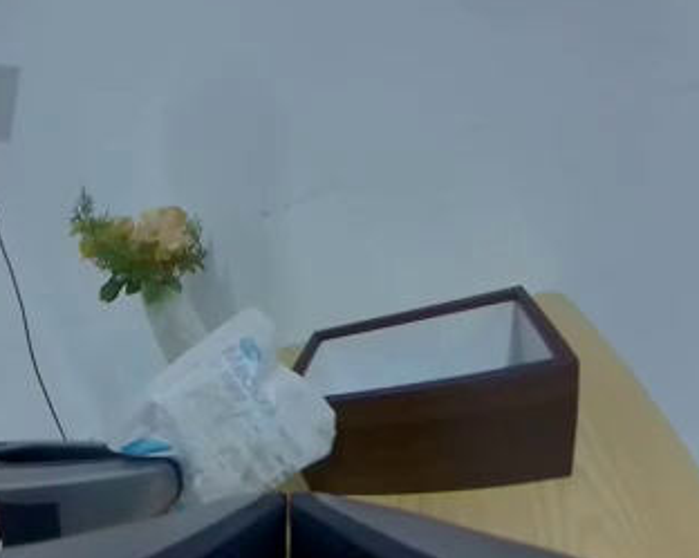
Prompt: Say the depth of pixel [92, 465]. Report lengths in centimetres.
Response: 9.8 cm, roughly.

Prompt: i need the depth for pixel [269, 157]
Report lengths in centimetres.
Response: Estimated at 49.3 cm.

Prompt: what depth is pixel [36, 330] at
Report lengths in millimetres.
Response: The camera is 665 mm from pixel [36, 330].

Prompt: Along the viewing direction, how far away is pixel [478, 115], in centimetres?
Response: It's about 41.9 cm away.

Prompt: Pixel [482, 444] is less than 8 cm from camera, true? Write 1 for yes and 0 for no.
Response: 0

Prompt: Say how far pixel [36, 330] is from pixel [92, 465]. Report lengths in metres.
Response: About 0.928 m apart.

